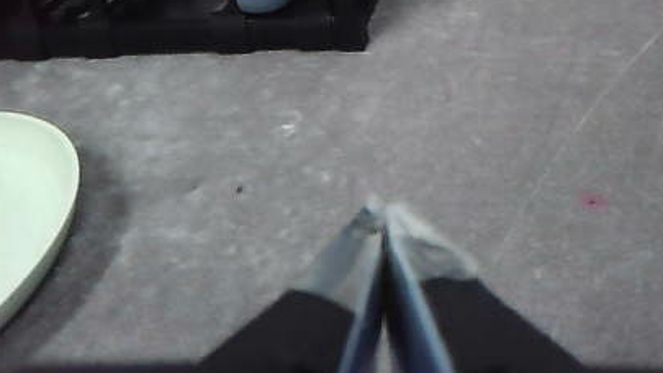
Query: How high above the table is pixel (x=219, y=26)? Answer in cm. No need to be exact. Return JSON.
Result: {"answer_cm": 2}
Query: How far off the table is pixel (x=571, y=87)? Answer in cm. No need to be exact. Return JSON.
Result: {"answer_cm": 0}
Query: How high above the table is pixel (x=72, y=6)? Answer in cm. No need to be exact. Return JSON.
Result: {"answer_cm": 3}
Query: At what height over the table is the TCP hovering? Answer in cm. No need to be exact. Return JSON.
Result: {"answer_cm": 12}
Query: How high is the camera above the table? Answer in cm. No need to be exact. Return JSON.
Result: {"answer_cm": 22}
